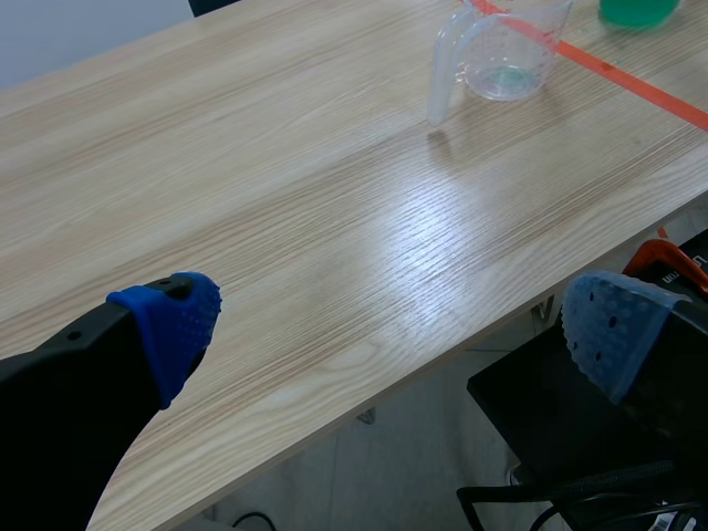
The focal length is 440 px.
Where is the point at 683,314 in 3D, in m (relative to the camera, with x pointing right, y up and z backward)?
(0.060, -0.008, -0.080)

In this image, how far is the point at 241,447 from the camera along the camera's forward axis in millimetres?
258

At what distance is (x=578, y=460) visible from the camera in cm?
44.7

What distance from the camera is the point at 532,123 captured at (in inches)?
15.27

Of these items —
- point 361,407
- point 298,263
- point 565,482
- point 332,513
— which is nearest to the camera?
point 361,407

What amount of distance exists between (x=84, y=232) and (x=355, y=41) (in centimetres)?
36.0

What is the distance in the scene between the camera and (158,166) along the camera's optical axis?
419 mm

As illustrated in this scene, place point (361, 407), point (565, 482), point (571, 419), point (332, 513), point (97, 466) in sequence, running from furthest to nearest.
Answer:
1. point (332, 513)
2. point (571, 419)
3. point (565, 482)
4. point (361, 407)
5. point (97, 466)

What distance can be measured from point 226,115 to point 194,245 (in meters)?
0.17

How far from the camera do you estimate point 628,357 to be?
0.09m

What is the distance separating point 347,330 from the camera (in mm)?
294

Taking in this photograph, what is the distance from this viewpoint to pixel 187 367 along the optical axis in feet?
0.34

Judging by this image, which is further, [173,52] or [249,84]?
[173,52]

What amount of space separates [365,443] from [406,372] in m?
0.78

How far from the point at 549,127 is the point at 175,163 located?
34.8 centimetres

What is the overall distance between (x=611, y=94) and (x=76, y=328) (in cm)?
46.3

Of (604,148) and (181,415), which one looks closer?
(181,415)

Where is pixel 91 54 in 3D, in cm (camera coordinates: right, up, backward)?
(-41.9, 34.6, -67.6)

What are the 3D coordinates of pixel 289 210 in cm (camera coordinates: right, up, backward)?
(-5.7, 5.3, -36.4)

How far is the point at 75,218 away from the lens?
15.37 inches

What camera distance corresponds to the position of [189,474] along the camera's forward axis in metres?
0.25

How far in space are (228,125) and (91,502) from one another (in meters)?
0.42
